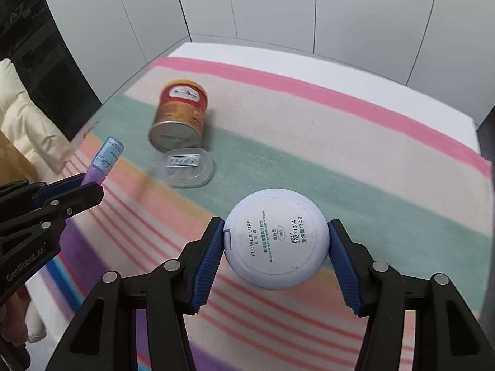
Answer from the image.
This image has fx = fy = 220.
Determine whether the round white powder compact is wider than 4 cm.

yes

Give me the depth of the striped cloth. [centimeters]

18.5 cm

Which of the round white powder compact and the red-and-gold tin can is the camera farther from?

the red-and-gold tin can

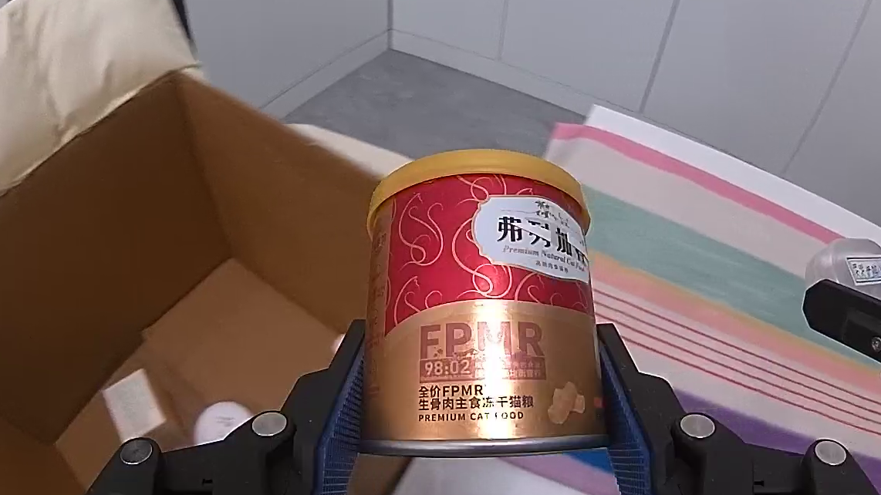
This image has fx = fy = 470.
Determine whether the red-and-gold can is wider than 7 cm.

no

Give me the depth of the brown box. [centimeters]

37.3 cm

Which of the red-and-gold can and the striped cloth is the camera farther from?

the striped cloth

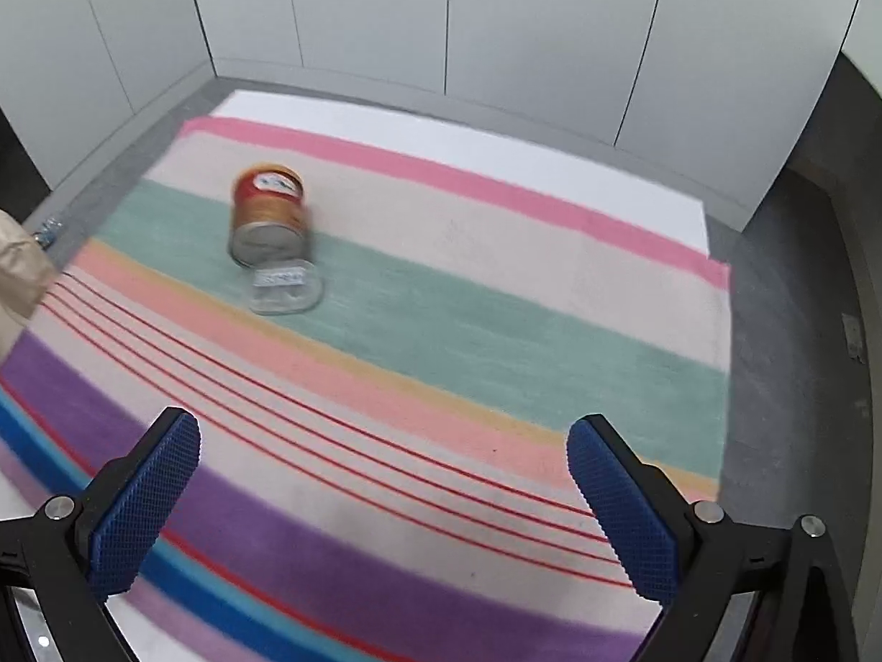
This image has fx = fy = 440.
Determine whether the can is wider than 10 cm.

no

Give me the depth of the can. [centimeters]

28.8 cm

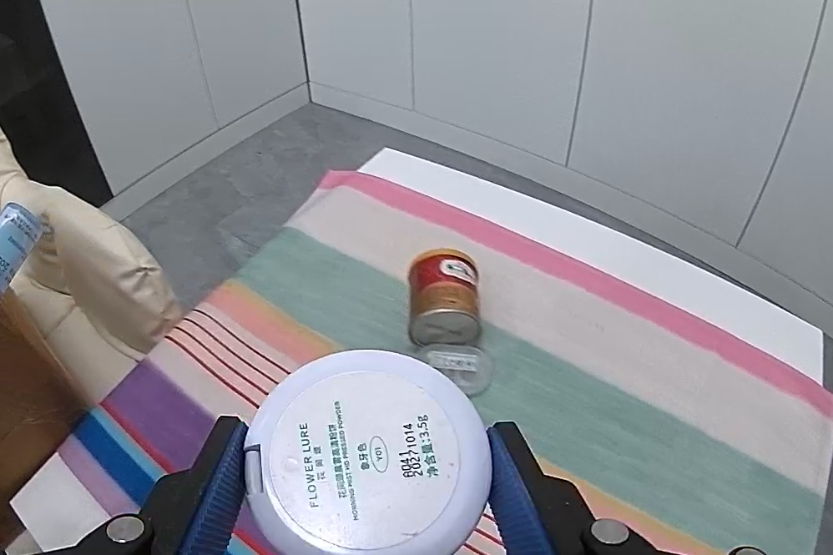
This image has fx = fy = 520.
Determine whether the red-and-gold tin can is wider than 3.1 cm.

yes

Give me the depth of the round white powder compact. [centimeters]

10.5 cm

